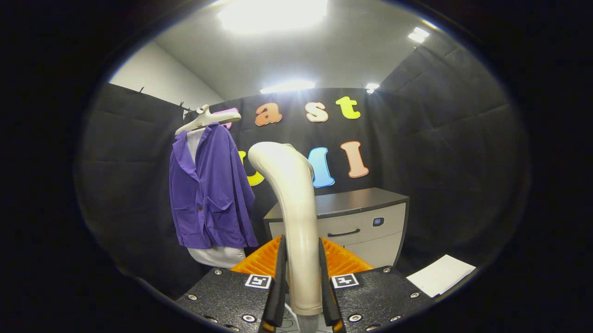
The white garment at pixel (217, 255) and point (416, 240) are 42.9 inches apart.
From the lens, point (301, 80) is about 105.6 inches away.
Seen from the camera, point (347, 120) lies further off than the white garment at pixel (217, 255) by about 24.0 inches.
